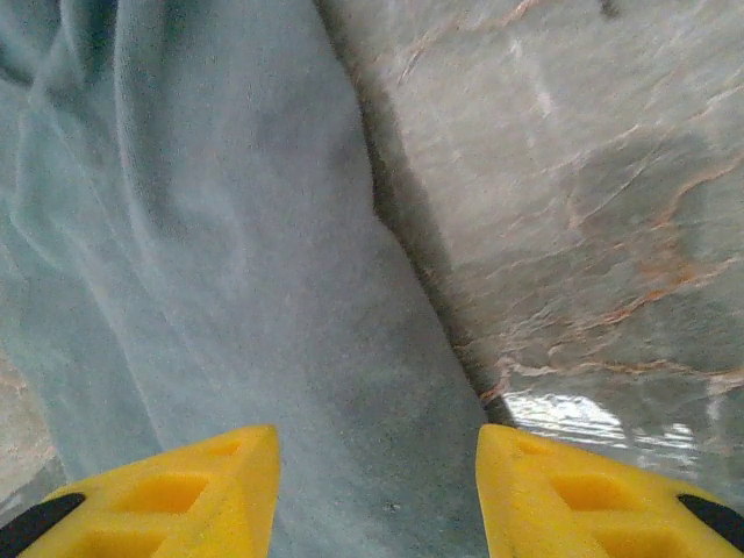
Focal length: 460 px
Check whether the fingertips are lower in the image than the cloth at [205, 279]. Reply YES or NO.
YES.
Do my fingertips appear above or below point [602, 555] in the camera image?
Above.
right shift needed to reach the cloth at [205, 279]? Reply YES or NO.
NO.
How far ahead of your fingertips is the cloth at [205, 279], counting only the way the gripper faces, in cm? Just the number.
6.7
